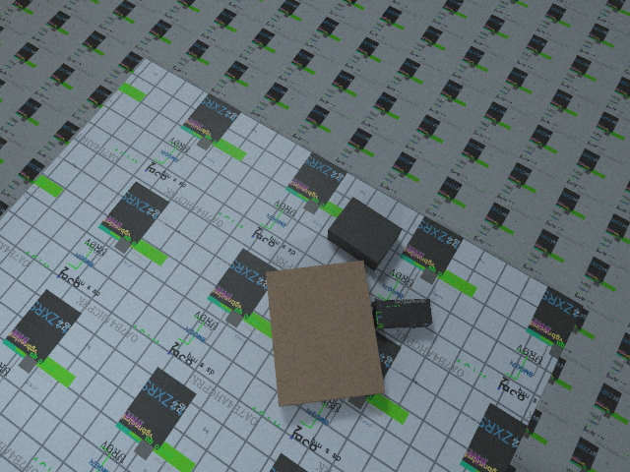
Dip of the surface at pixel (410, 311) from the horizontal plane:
0°
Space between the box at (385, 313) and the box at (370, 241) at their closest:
0.06 meters
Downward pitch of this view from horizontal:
71°
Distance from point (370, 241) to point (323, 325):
0.17 meters
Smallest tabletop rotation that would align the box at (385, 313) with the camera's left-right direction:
2°
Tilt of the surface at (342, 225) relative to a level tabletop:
0°
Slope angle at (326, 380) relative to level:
0°
